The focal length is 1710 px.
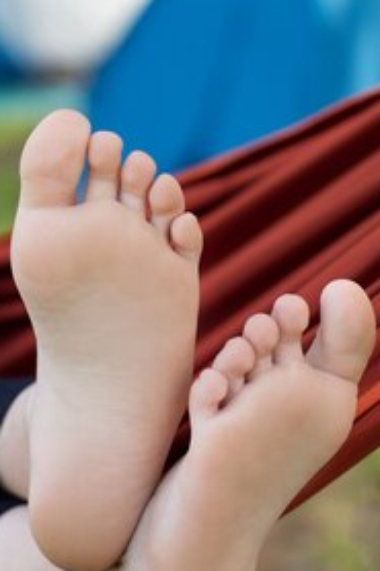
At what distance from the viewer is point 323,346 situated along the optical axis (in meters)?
1.14

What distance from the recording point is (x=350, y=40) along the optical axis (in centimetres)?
454

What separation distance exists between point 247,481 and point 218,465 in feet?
0.09

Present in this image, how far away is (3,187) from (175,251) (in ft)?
13.1

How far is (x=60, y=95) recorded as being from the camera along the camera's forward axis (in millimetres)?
6964

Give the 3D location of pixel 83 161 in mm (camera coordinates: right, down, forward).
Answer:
(-71, -83, 1140)

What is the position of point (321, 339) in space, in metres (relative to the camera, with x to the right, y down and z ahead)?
(0.09, 0.04, 1.14)

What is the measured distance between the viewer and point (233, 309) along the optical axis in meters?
1.51

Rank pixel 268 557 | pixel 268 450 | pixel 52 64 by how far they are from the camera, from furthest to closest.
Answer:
pixel 52 64
pixel 268 557
pixel 268 450

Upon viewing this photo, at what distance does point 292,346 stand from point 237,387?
48 mm

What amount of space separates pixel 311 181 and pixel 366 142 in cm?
7

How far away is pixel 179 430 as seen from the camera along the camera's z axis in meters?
1.19

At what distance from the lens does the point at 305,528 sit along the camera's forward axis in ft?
8.70

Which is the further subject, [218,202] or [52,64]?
[52,64]

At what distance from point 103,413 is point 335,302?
17 cm

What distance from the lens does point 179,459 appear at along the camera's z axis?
1.19 meters

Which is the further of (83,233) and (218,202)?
(218,202)

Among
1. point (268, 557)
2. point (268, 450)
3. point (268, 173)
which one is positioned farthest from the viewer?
point (268, 557)

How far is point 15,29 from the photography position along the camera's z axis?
7.17 m

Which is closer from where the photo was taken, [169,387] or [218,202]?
[169,387]

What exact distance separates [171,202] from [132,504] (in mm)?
206

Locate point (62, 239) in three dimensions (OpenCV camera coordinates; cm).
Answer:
(-8, -3, 112)

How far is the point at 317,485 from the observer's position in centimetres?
124
